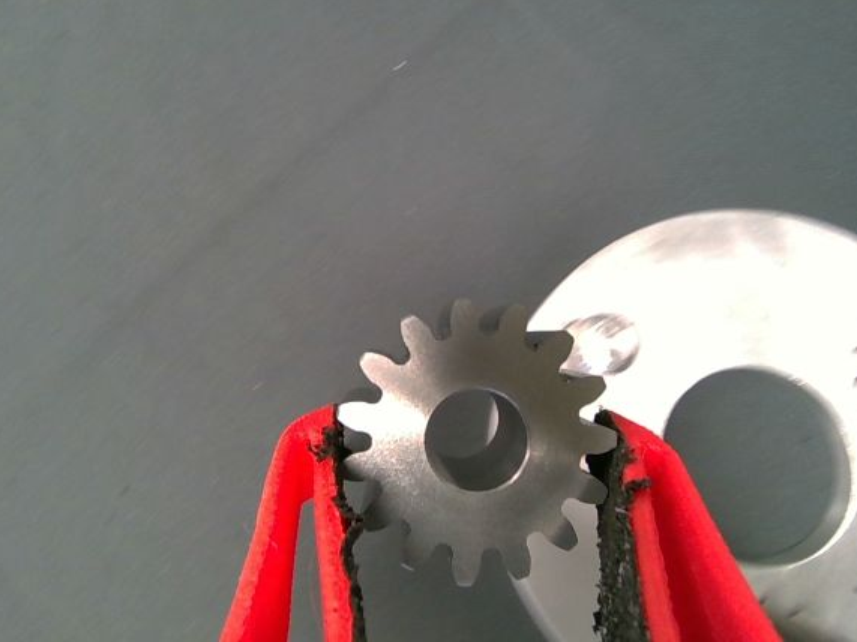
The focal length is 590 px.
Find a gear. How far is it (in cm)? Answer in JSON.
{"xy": [426, 492], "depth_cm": 8.3}
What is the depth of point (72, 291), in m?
0.173
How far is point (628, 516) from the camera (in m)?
0.076
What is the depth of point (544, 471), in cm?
8.4
